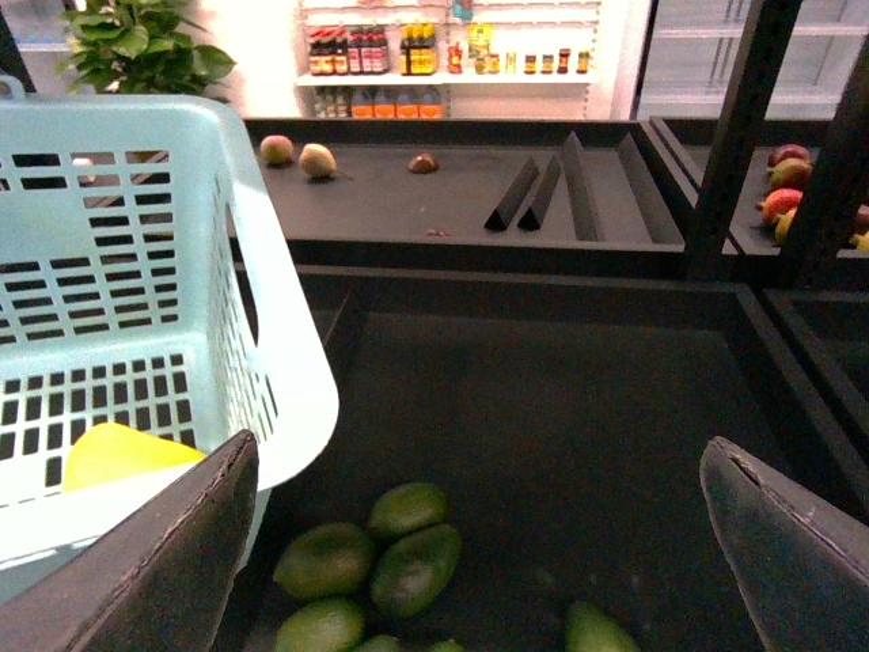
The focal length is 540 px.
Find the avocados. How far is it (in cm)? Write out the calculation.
Pixel: (413, 568)
Opposite edges: (377, 607), (455, 529)
Size in the image = √((455 − 377)² + (607 − 529)²) = 110 px
Real size ≈ 9.4 cm
Distance = focal length × real size / size in the image = 540 × 9.4 / 110 = 46.1 cm
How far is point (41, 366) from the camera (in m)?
0.391
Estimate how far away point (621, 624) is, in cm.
46.5
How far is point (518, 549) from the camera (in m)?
0.521
